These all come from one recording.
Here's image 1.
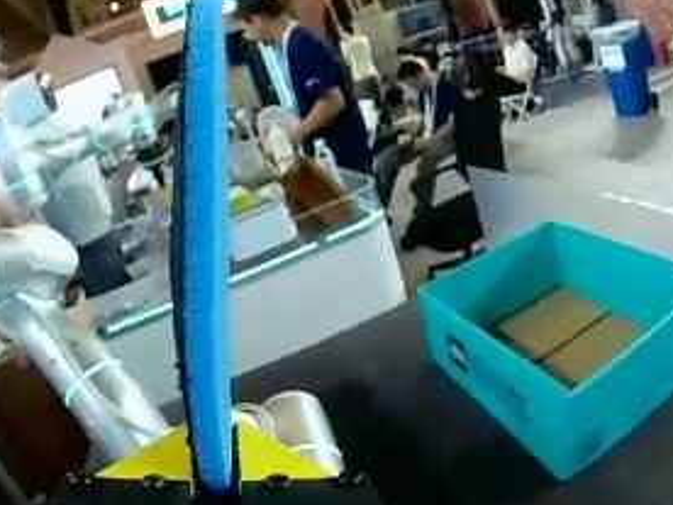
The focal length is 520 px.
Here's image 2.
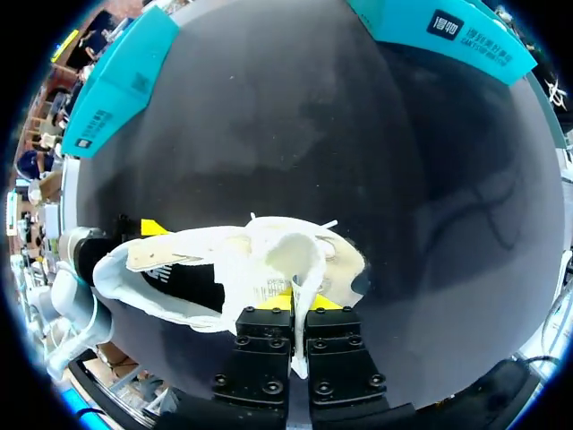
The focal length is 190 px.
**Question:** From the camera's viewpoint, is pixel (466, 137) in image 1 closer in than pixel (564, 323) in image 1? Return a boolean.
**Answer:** false

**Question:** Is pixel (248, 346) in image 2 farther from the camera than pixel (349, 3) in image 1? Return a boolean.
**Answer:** false

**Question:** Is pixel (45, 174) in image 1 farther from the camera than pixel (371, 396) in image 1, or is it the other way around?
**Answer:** pixel (45, 174) in image 1

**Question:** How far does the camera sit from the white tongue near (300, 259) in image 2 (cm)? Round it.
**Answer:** about 11 centimeters

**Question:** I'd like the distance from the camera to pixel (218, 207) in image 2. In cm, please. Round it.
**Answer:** about 20 centimeters

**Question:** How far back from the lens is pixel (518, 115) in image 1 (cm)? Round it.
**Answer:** about 496 centimeters

